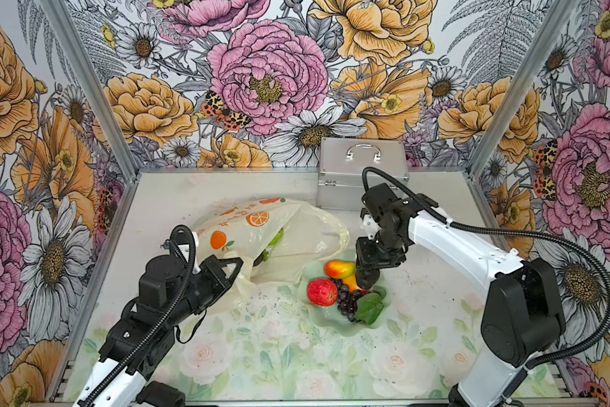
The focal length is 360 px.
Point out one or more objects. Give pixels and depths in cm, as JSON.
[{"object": "green leaf grape bunch", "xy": [364, 307], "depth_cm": 83.9}]
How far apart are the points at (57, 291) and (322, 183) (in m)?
0.74
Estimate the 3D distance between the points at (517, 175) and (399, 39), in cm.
53.1
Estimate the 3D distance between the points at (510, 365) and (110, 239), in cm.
107.2
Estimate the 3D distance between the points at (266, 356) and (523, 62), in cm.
103.0
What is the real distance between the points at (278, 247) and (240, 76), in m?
0.50
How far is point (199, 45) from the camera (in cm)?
96.0
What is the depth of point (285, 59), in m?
0.99
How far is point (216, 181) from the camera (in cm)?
122.7
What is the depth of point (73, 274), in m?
0.95
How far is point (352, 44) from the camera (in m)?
0.96
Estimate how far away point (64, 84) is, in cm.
92.7
